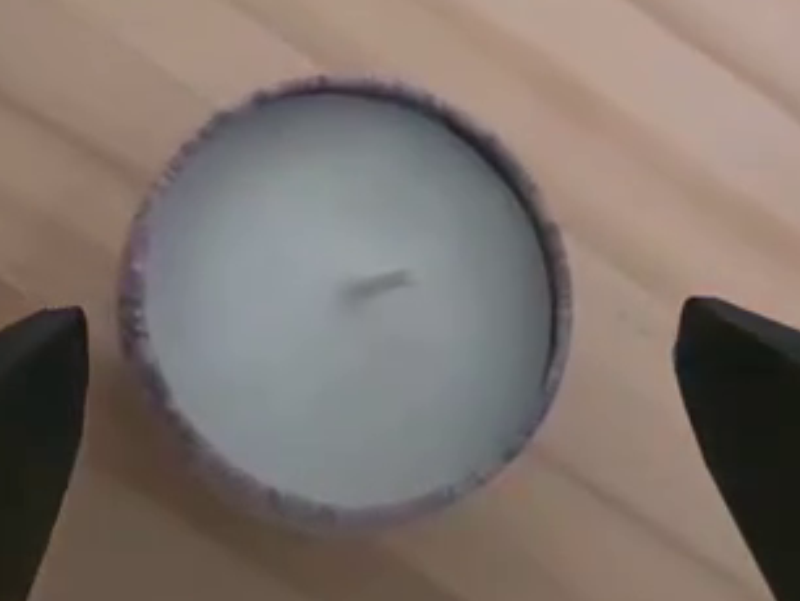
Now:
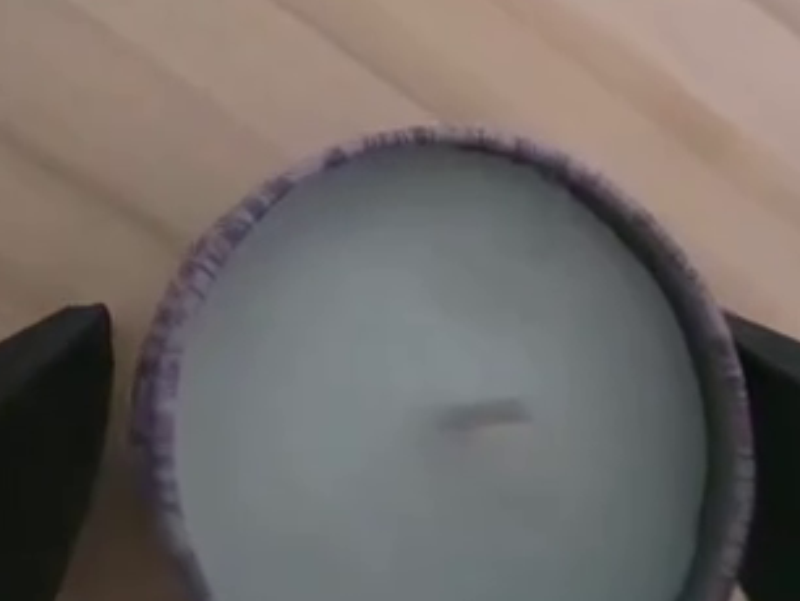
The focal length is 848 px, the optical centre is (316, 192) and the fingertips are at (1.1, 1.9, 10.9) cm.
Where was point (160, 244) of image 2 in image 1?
[139, 184]
